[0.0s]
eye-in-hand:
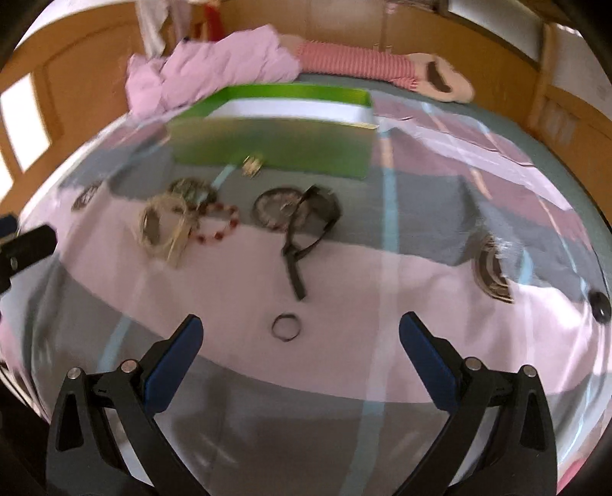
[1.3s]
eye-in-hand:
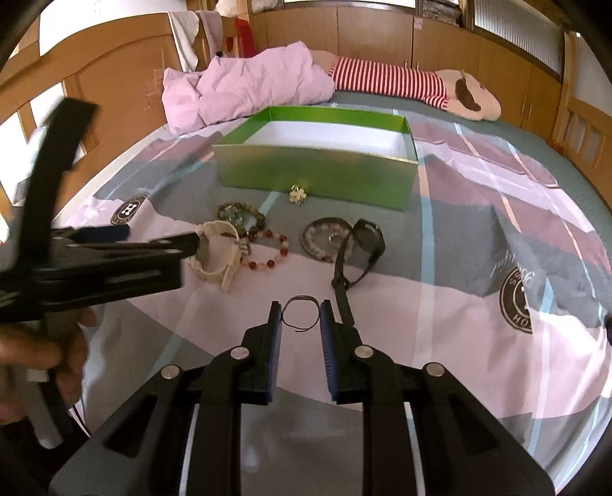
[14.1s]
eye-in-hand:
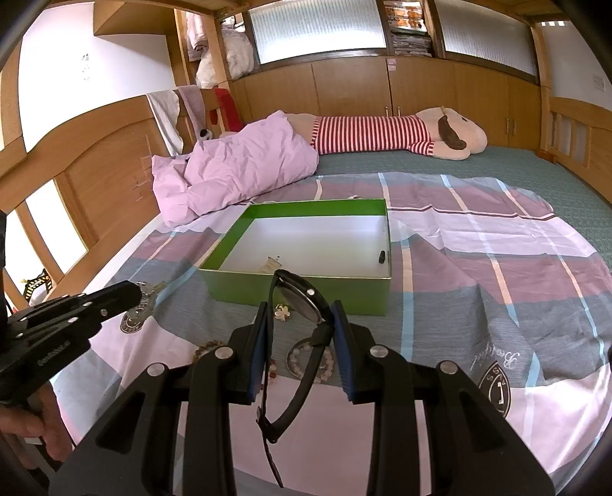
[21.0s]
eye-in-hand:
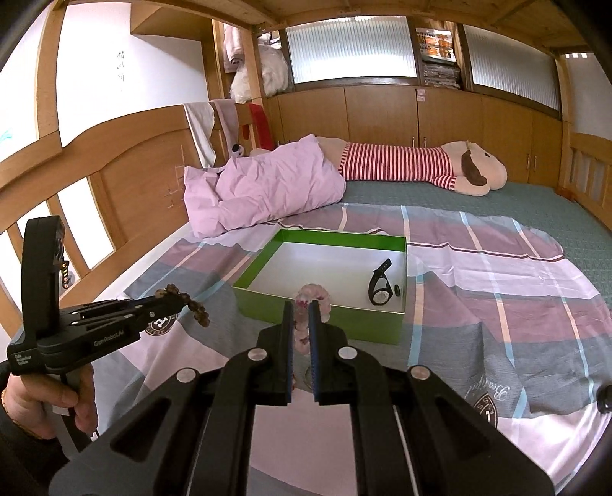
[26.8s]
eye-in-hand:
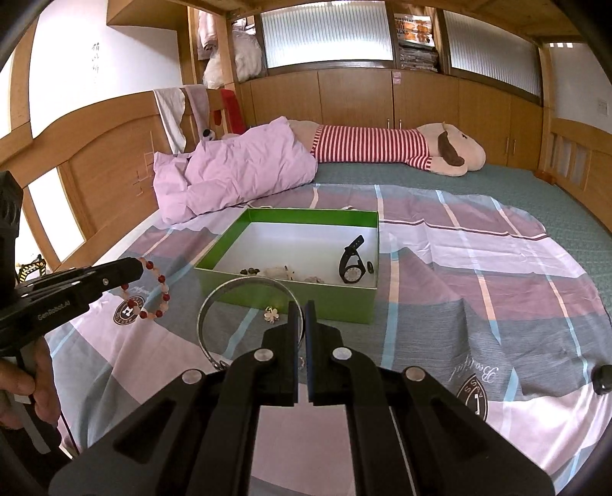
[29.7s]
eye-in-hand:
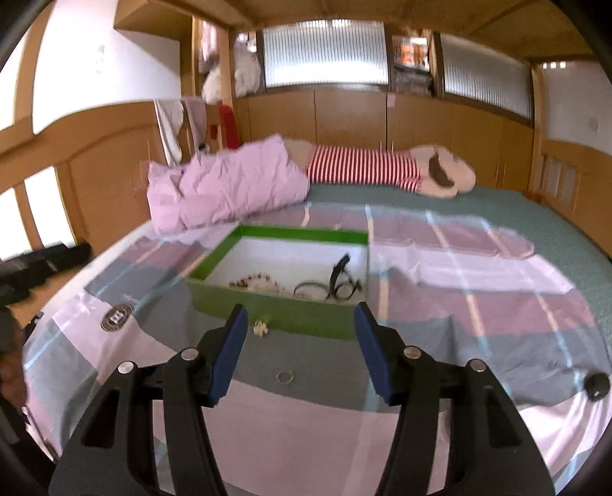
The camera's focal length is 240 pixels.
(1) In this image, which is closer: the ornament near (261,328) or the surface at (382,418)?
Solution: Between the ornament near (261,328) and the surface at (382,418), the one closer to the camera is the surface at (382,418).
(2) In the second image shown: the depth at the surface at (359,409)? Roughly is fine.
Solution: In camera coordinates, the surface at (359,409) has a depth of 0.14 m.
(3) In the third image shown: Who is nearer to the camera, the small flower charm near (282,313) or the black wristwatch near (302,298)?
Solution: The nearer to the camera, of the small flower charm near (282,313) and the black wristwatch near (302,298), is the black wristwatch.
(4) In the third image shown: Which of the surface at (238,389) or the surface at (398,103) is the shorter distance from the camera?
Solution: Between the surface at (398,103) and the surface at (238,389), the nearer to the camera turns out to be the surface at (238,389).
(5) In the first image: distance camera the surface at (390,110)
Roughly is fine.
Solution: Seen from the camera, the surface at (390,110) lies at a depth of 0.48 m.
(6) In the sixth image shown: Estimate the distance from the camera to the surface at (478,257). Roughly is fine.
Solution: In camera coordinates, the surface at (478,257) has a depth of 0.46 m.
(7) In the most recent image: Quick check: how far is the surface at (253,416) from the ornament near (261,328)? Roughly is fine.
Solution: The straight-line distance between the surface at (253,416) and the ornament near (261,328) is 0.13 m.
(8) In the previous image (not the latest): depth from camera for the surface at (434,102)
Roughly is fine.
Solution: Along the camera's viewing axis, the surface at (434,102) is 0.90 m out.
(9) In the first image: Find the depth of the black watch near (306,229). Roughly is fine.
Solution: The range from the camera to the black watch near (306,229) is 0.22 m.
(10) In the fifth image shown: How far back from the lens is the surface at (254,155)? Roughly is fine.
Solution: From where the picture was taken, the surface at (254,155) is about 0.71 m away.
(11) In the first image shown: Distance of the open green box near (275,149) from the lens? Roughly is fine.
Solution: The open green box near (275,149) lies at roughly 0.26 m from the camera.
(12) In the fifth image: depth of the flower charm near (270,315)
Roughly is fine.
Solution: The flower charm near (270,315) lies at roughly 0.33 m from the camera.
